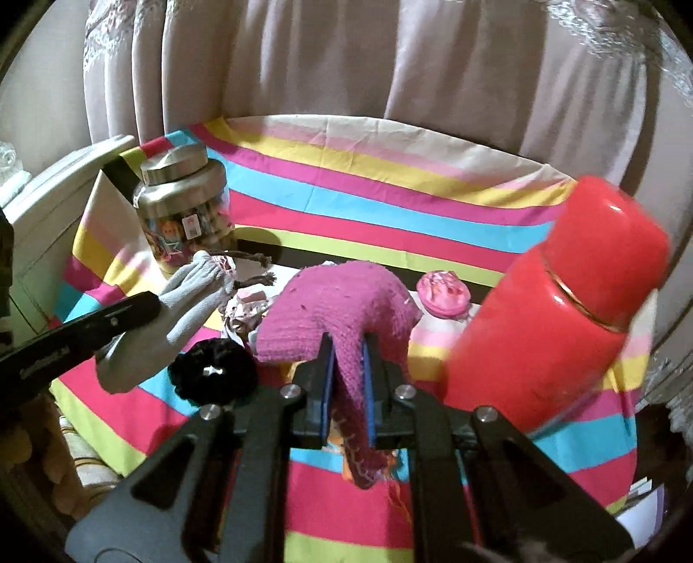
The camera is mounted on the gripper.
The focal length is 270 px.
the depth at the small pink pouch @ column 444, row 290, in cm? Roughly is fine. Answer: It's about 32 centimetres away.
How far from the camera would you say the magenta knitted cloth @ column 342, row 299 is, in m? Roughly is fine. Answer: I'd estimate 0.13 metres.
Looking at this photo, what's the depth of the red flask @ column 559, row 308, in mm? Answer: The camera is 116 millimetres from the red flask @ column 559, row 308.
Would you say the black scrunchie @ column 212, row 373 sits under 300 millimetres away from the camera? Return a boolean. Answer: True
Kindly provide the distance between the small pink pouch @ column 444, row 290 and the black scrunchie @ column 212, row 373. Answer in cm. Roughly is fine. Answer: Around 28 centimetres.
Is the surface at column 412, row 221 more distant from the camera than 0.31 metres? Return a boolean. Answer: True
